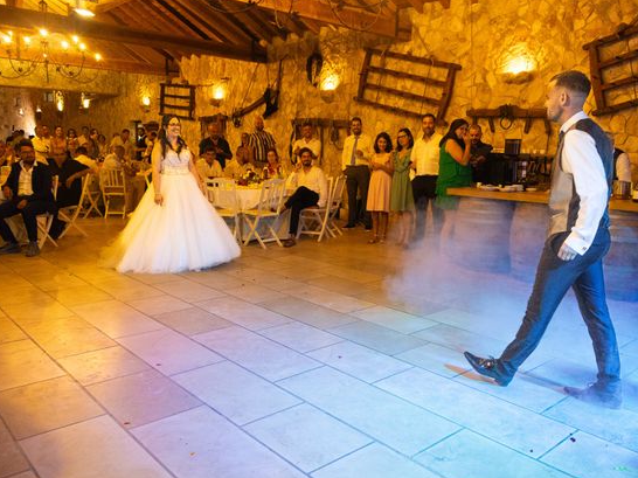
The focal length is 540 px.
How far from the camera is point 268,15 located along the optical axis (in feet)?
33.5

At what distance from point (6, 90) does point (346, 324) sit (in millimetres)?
17774

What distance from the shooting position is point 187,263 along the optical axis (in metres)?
5.24

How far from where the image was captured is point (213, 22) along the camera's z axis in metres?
11.0

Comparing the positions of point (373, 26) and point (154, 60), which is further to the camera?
point (154, 60)

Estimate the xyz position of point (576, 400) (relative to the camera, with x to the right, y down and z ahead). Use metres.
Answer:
(1.28, 0.80, 2.62)

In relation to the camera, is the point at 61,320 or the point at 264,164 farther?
the point at 264,164

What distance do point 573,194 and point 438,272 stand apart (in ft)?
10.1

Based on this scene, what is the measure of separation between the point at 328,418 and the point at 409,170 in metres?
4.90

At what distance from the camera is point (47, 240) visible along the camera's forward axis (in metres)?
6.58

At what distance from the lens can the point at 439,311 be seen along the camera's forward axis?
161 inches

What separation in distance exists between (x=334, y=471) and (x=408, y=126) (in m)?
6.87

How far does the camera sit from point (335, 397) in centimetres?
260

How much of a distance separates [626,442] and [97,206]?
9.01 meters

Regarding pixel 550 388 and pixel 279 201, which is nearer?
pixel 550 388

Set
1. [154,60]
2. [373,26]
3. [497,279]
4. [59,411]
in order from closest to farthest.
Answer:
1. [59,411]
2. [497,279]
3. [373,26]
4. [154,60]

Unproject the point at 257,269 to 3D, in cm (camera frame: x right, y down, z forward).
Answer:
(-61, 31, 542)

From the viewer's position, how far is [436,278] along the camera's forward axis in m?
5.14

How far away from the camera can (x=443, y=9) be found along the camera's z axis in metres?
7.68

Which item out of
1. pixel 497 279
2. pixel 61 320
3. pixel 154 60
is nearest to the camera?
pixel 61 320

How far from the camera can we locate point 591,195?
2.28 m

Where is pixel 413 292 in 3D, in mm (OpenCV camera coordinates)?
(812, 464, 4600)

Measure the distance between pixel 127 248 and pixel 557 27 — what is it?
18.1 feet
